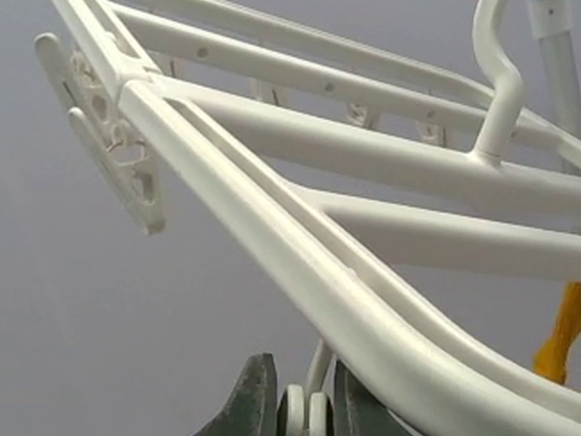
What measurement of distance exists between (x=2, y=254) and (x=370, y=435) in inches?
28.59

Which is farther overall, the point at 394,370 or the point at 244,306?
the point at 244,306

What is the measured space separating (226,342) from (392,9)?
34.9cm

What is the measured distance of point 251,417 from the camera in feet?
0.339

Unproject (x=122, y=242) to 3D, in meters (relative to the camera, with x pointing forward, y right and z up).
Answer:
(0.706, -0.167, -0.025)

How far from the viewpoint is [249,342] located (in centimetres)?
69.5

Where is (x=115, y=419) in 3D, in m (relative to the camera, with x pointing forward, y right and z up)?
(0.766, -0.194, -0.223)

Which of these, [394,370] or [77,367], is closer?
[394,370]

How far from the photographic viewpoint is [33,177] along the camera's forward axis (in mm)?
711

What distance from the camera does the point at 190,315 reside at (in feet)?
2.318

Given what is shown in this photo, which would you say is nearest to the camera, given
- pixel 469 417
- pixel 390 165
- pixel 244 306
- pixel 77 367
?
pixel 469 417

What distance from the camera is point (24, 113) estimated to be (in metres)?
0.694

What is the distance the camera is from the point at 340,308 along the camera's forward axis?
0.407ft

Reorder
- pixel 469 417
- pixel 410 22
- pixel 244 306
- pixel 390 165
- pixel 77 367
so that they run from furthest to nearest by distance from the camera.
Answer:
pixel 77 367 → pixel 244 306 → pixel 410 22 → pixel 390 165 → pixel 469 417

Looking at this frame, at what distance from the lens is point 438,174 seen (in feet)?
0.803

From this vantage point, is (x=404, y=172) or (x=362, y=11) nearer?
(x=404, y=172)

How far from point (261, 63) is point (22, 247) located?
544mm

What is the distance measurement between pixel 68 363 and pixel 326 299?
69.9cm

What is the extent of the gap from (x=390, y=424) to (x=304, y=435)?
0.029 m

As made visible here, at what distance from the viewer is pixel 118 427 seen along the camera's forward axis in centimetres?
76.9

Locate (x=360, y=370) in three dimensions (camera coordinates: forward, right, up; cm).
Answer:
(11.9, 1.2, -2.6)

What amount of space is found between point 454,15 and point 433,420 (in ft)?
1.671

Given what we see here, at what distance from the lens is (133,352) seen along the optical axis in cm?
73.7
